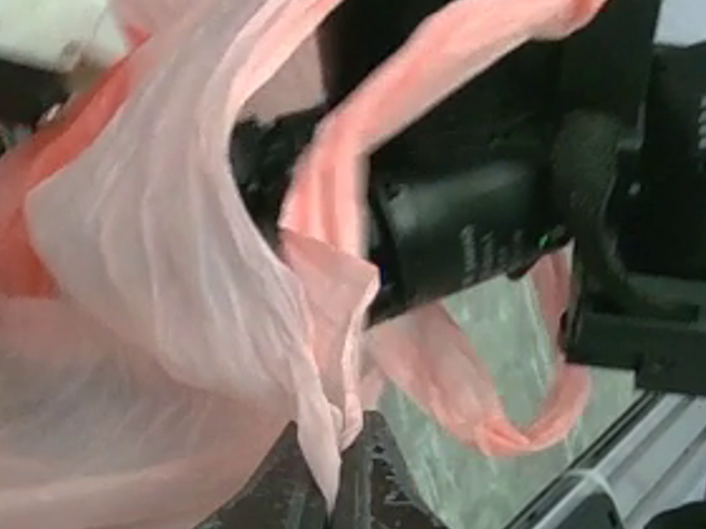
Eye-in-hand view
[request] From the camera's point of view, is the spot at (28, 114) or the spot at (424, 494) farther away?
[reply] The spot at (424, 494).
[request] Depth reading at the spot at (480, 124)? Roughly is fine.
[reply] 22 cm.
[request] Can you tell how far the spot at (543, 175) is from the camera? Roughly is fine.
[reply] 23 cm.
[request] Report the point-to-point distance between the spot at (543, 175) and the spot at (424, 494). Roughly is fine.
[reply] 36 cm.
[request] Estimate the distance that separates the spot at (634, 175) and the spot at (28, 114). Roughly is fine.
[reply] 12 cm.
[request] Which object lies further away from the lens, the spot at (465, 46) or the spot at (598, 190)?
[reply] The spot at (598, 190).
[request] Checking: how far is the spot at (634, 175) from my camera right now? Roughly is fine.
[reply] 23 cm.
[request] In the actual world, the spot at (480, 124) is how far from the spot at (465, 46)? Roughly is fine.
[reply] 3 cm.
